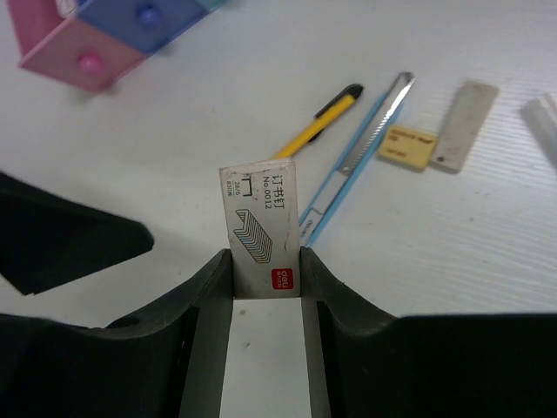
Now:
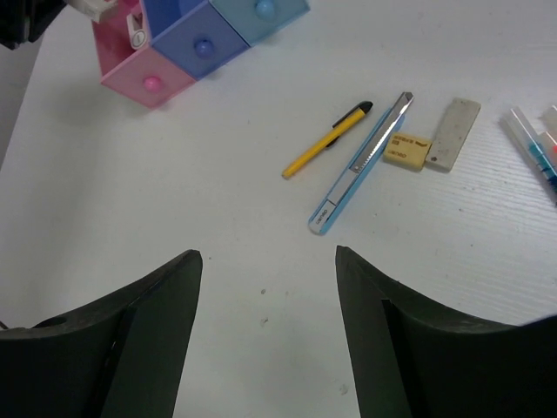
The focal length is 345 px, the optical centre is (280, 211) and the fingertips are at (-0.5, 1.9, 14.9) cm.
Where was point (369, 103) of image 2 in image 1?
[359, 86]
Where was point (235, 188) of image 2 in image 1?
[202, 190]
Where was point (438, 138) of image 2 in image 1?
[445, 132]
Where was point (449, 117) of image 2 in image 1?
[460, 107]
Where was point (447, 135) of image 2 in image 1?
[457, 129]
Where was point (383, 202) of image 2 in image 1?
[378, 210]
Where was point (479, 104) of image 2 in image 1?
[498, 89]
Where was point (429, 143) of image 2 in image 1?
[435, 139]
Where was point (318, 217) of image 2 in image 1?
[302, 229]
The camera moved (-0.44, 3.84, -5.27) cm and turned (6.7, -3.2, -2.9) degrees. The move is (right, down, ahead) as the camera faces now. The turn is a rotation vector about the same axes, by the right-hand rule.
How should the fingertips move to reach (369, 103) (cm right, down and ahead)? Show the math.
Match in image 1: (359, 86)
Lens distortion: small
Without the rotation = (359, 86) rotated by (-6.7, 3.2, 2.9) degrees = (382, 133)
Shift in y = 133 - 103 = 30 px
Pixels from centre = 133 - 211 = -78 px
Depth = (focal length * move down - pixels from centre * move ahead) / shift = (345 * 3.84 - (-78) * (-5.27)) / 30 = (1324.8 - 411.06) / 30 = 913.74 / 30 = 30.5 cm
Right of the camera = (x - centre x) * depth / focal length = (369 - 280) * 30.5 / 345 = 7.9 cm
Down from the camera = (y - centre y) * depth / focal length = (103 - 211) * 30.5 / 345 = -9.5 cm
From the fingertips = (right, down, depth) - fingertips = (7.9, -9.5, 30.5) - (-0.5, 1.9, 14.9) = (8.4, -11.4, 15.6) cm
Between the fingers? no
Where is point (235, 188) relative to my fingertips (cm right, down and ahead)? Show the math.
Match in image 1: (202, 190)
Lens distortion: small
Without the rotation = (202, 190) rotated by (-6.7, 3.2, 2.9) degrees = (222, 227)
Shift in y = 227 - 188 = 39 px
Pixels from centre = 227 - 211 = 16 px
Depth = (focal length * move down - pixels from centre * move ahead) / shift = (345 * 3.84 - 16 * (-5.27)) / 39 = (1324.8 - (-84.32)) / 39 = 1409.12 / 39 = 36.1 cm
Right of the camera = (x - centre x) * depth / focal length = (235 - 280) * 36.1 / 345 = -4.7 cm
Down from the camera = (y - centre y) * depth / focal length = (188 - 211) * 36.1 / 345 = -2.4 cm
From the fingertips = (right, down, depth) - fingertips = (-4.7, -2.4, 36.1) - (-0.5, 1.9, 14.9) = (-4.2, -4.3, 21.2) cm
Between the fingers? no
